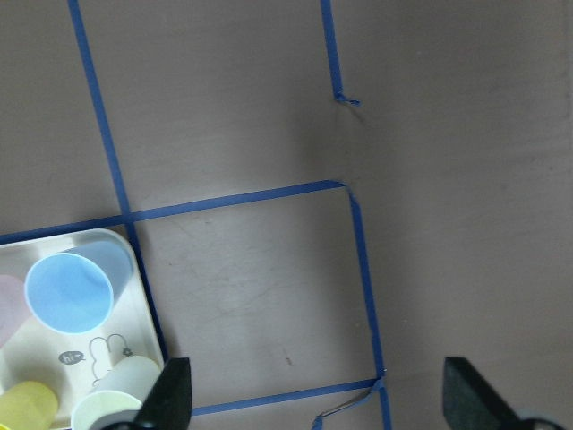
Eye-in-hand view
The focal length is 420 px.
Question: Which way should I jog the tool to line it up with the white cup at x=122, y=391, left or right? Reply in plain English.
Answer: For the white cup at x=122, y=391, it's left.

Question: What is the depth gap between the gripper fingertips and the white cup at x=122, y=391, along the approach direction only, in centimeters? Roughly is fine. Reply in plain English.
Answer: Estimated 21 centimetres.

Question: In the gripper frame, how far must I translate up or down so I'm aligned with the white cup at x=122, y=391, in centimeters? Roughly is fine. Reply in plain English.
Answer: The white cup at x=122, y=391 is 13 centimetres down.

